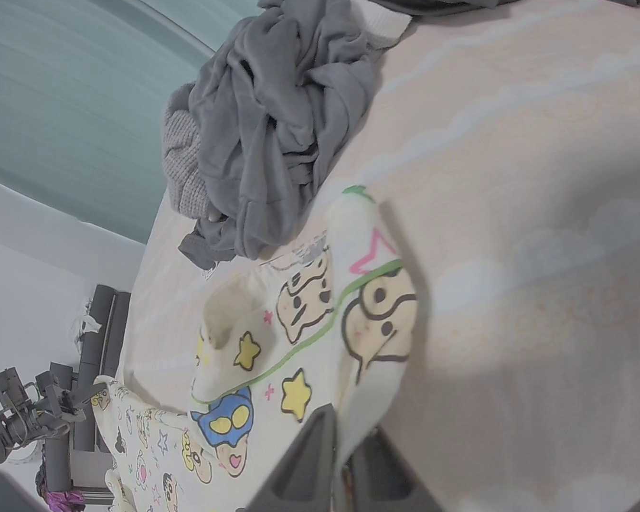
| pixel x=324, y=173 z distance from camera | 15.3 cm |
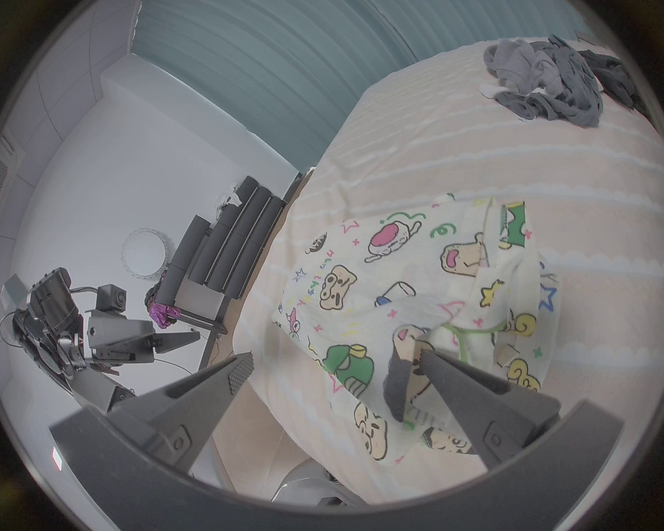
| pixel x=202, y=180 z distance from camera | 142.9 cm |
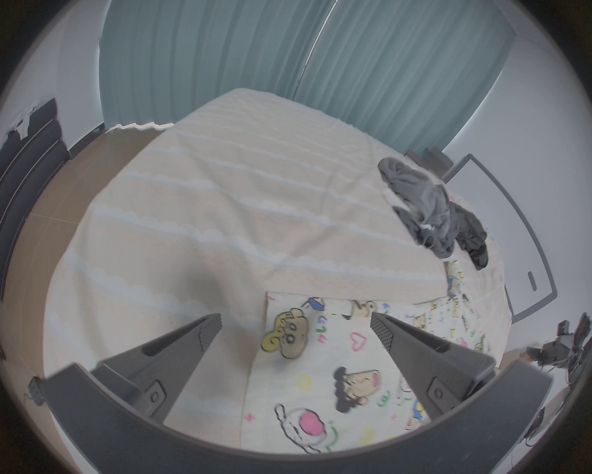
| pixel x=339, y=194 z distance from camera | 30.3 cm |
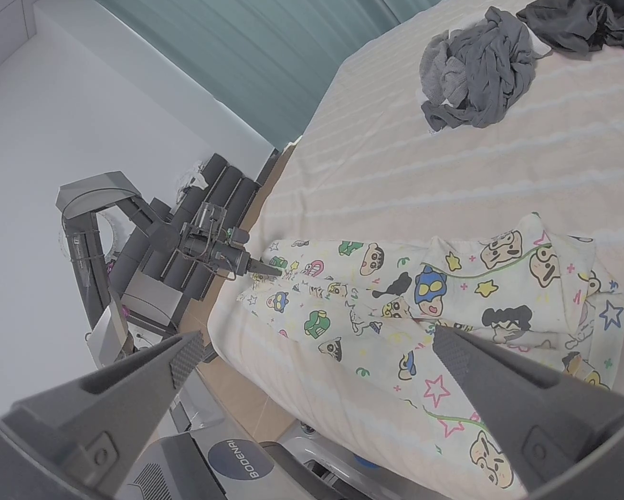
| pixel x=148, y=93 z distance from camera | 158.4 cm |
